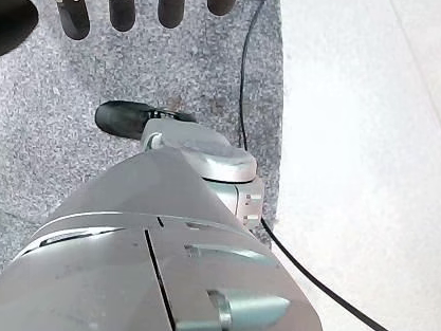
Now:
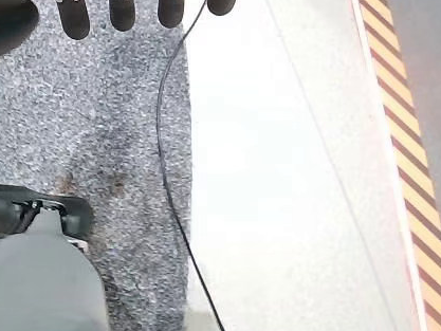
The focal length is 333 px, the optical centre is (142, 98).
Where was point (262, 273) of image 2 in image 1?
[349, 187]
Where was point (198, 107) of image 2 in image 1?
[289, 43]
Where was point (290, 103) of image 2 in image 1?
[385, 37]
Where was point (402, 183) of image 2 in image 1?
out of view
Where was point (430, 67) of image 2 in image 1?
out of view
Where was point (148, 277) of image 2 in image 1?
hidden
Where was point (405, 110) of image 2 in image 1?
out of view
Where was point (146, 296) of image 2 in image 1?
hidden
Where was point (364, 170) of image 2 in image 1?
out of view
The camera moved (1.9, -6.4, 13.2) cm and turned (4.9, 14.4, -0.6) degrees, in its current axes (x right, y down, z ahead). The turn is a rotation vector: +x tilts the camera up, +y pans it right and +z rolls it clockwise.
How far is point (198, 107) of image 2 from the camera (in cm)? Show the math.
Same point in image 1: (289, 43)
Lens distortion: small
Without the rotation = (289, 43) rotated by (-4.9, -14.4, 0.6) degrees = (197, 76)
Parallax in y = 76 − 107 = -31 px
Pixels from centre = 76 − 98 = -22 px
Depth = (focal length × move down − pixels from centre × move ahead) / parallax = (333 × (-6.4) − (-22) × 13.2) / (-31) = (-2131.2 − (-290.4)) / (-31) = -1840.8 / (-31) = 59.4 cm
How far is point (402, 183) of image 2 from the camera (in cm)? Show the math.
Same point in image 1: out of view, so can't triangulate
Depth by eye ≈ 65.8 cm
